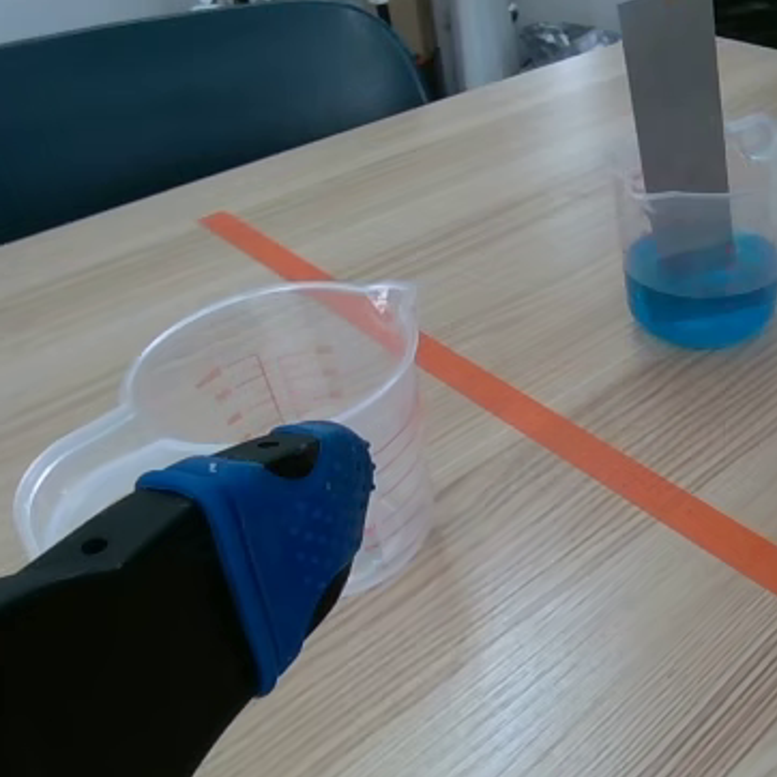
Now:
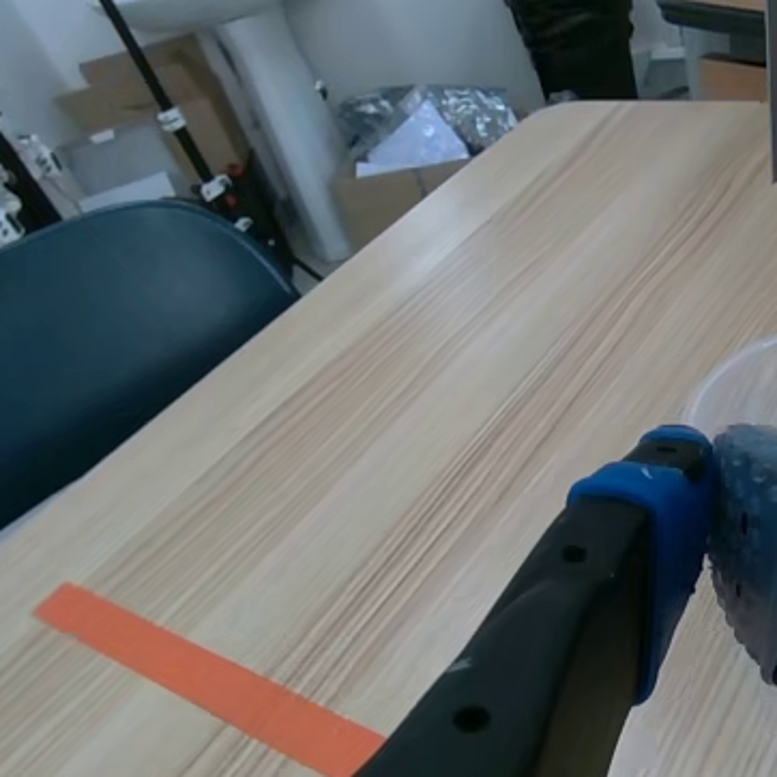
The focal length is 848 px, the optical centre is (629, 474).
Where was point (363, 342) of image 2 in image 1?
[464, 135]
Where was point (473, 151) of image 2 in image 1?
hidden
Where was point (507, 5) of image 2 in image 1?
out of view
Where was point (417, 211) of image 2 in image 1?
[537, 71]
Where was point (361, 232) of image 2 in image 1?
hidden
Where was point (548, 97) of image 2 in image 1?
hidden
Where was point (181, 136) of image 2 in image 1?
[381, 10]
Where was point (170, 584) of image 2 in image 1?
[289, 225]
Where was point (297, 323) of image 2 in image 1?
[423, 115]
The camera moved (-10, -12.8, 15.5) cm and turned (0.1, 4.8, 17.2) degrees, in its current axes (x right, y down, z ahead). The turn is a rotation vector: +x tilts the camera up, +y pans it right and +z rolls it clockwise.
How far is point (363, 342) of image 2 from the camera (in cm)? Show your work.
In image 1: (464, 135)
Lens distortion: small
Without the rotation = (464, 135) rotated by (-0.1, -4.8, -17.2) degrees = (294, 204)
Shift in y = 204 − 342 = -138 px
Pixels from centre = 204 − 474 = -270 px
Depth = (focal length × move down − pixels from centre × move ahead) ÷ shift = (848 × (-12.8) − (-270) × 15.5) ÷ (-138) = (-10854.4 − (-4185)) ÷ (-138) = -6669.4 ÷ (-138) = 48.3 cm
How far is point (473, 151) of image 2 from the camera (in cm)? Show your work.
In image 1: hidden, so can't triangulate
Estimated depth ≈ 209.8 cm
